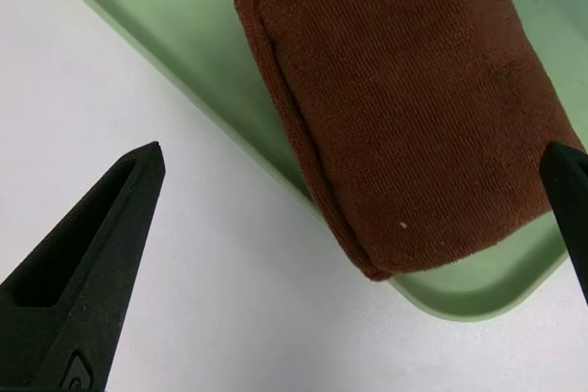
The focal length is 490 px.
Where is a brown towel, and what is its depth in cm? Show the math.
Location: (413, 94)
Edges: (286, 132), (519, 21)
Span in the image = sqrt((519 - 286)^2 + (132 - 21)^2) = 258 px
Physical span: about 8.4 cm
Depth = focal length * physical span / span in the image = 490 * 8.4 / 258 = 16.0 cm
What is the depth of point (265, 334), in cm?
21.9
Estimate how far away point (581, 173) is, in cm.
10.1
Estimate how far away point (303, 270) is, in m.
0.21
